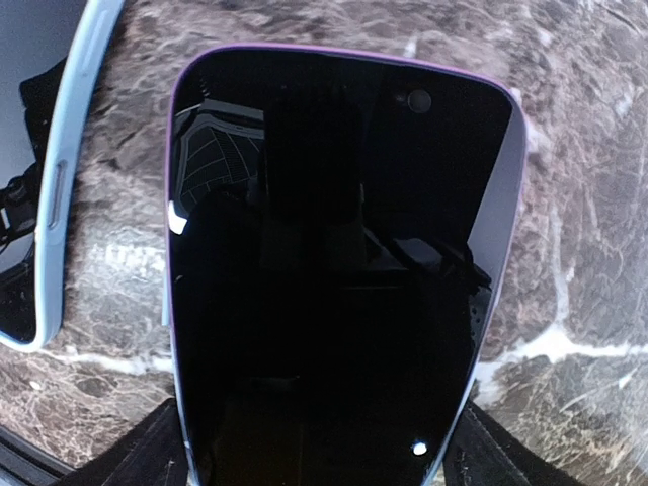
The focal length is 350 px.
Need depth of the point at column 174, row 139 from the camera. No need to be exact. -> Around 7 cm.
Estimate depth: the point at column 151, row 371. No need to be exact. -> About 9 cm.
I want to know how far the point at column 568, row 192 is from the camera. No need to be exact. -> That's 8 cm.
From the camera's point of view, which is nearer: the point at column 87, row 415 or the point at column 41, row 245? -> The closer one is the point at column 41, row 245.
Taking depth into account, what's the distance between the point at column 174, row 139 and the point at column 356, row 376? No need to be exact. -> roughly 7 cm
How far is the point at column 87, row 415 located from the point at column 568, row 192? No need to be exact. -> About 17 cm.
